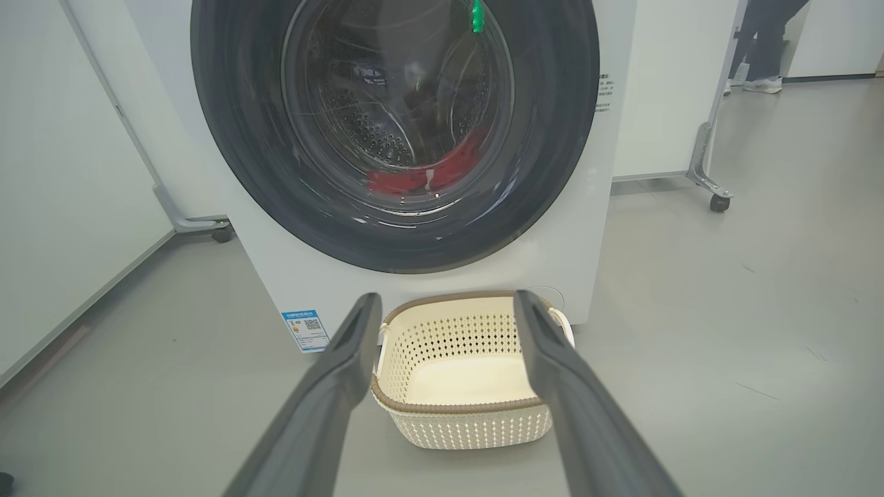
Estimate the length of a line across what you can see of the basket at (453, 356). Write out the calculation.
True size ≈ 23.3 cm
Edges: (444, 295), (468, 449)
Size in the image = √((468 - 444)² + (449 - 295)²) = 156 px
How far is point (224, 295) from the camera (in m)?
0.770
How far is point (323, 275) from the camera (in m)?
0.553
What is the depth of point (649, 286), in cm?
77.5
